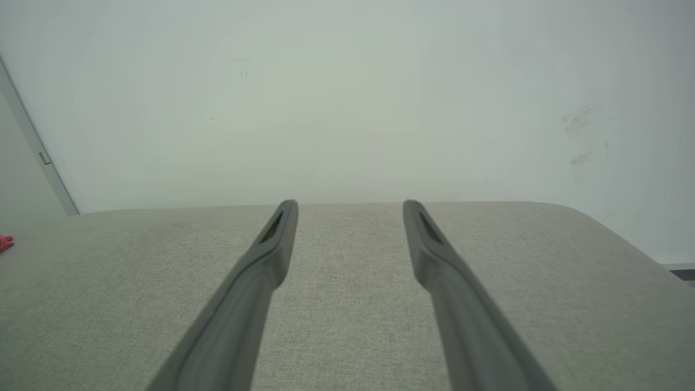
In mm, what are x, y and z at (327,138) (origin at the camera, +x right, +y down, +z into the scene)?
(-45, -130, 631)

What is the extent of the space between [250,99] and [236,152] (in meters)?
0.141

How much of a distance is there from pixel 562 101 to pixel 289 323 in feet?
2.215

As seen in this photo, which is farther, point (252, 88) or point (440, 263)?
point (252, 88)

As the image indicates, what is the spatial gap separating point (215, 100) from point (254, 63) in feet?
0.430

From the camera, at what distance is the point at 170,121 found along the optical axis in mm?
656

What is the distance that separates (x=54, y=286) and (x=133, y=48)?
54.2 centimetres

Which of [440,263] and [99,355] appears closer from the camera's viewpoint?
[440,263]

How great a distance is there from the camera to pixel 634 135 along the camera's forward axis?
0.557 metres

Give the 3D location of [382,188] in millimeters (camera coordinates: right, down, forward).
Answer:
(92, -12, 666)

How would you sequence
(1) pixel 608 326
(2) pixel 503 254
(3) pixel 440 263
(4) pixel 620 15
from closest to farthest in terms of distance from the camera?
(3) pixel 440 263
(1) pixel 608 326
(2) pixel 503 254
(4) pixel 620 15

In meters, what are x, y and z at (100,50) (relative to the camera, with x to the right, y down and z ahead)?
(-0.587, -0.341, 0.601)

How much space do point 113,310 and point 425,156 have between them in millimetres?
603

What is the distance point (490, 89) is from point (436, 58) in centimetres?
13.3

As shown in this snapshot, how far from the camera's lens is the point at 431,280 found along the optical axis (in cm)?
7.9

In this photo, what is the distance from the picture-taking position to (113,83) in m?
0.630

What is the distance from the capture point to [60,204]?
30.04 inches

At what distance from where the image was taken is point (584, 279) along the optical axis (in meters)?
0.290

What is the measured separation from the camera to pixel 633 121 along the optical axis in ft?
1.792

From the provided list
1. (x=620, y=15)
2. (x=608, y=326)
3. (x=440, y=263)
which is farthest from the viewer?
(x=620, y=15)

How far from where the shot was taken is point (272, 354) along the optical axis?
0.233 metres

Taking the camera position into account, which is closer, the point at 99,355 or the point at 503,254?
the point at 99,355

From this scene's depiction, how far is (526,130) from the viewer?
579 mm
